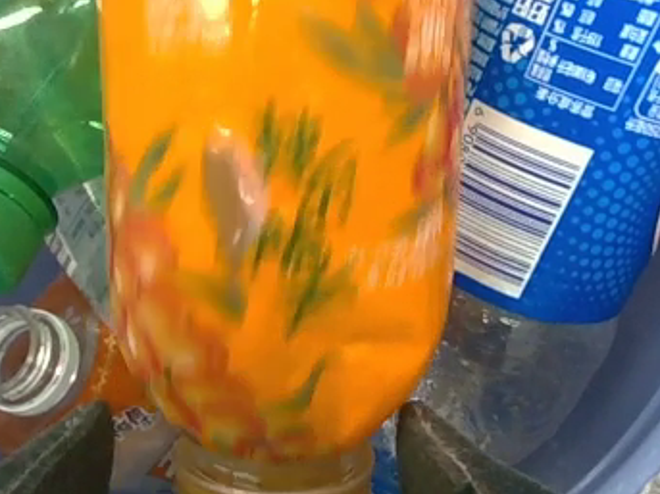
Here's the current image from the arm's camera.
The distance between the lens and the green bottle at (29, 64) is 14.7 cm.
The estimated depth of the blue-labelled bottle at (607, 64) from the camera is 13.6 cm.
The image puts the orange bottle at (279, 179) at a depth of 10.8 cm.
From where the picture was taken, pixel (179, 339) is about 11.8 cm away.
